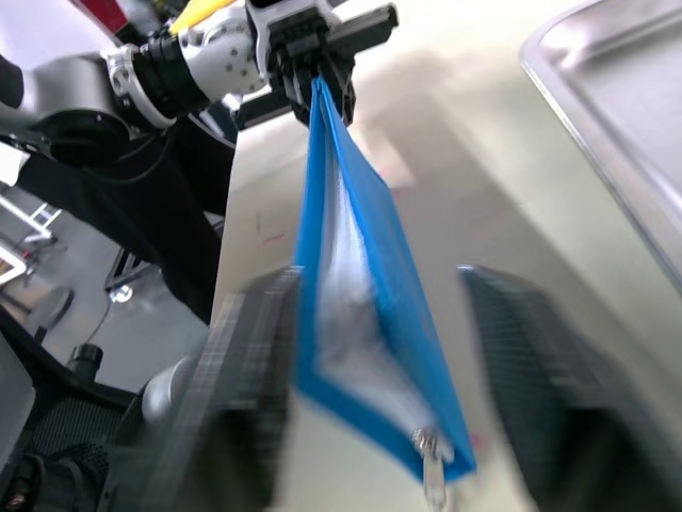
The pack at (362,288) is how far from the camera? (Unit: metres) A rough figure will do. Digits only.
0.10
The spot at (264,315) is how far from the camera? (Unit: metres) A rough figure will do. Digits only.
0.07
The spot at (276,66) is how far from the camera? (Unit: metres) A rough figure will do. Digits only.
0.27
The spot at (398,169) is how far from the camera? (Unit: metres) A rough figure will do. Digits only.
0.27
